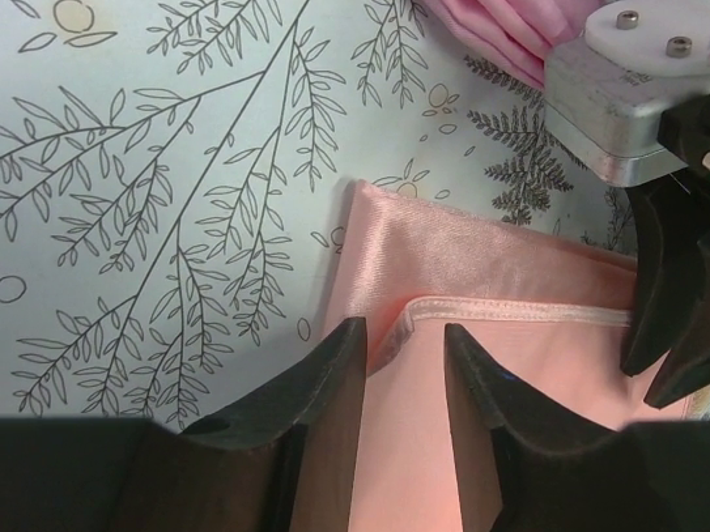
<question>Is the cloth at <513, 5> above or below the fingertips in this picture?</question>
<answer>above</answer>
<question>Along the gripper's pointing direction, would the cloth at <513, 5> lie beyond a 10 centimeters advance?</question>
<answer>no</answer>
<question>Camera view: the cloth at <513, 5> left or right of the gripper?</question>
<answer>right</answer>
